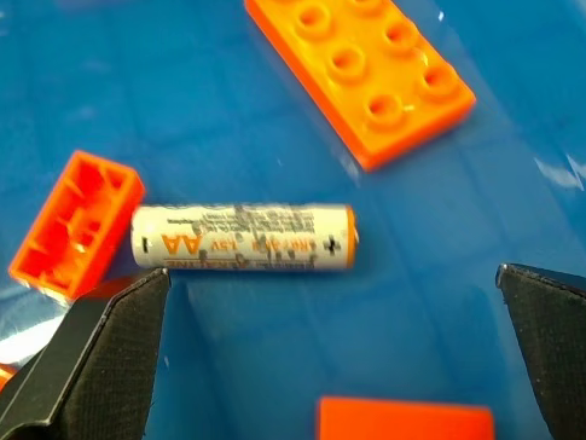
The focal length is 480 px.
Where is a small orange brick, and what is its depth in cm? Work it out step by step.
Position in the image: (73, 233)
Edge pixels: (45, 292), (117, 163)
Span in the image = √((117 - 45)² + (292 - 163)²) = 148 px
True span ≈ 3.3 cm
Depth = focal length · true span / span in the image = 480 · 3.3 / 148 = 10.7 cm
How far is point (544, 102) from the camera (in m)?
0.129
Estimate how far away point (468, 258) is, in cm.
11.4
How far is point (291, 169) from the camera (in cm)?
12.2
